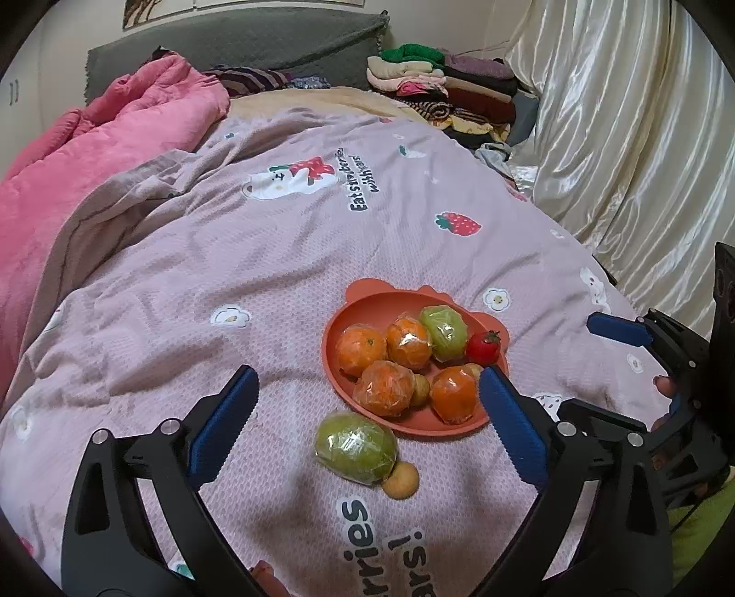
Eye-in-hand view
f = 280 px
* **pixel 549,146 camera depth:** 1082 mm
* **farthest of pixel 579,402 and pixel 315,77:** pixel 315,77
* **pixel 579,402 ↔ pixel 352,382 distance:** 155 mm
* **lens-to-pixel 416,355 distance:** 208 mm
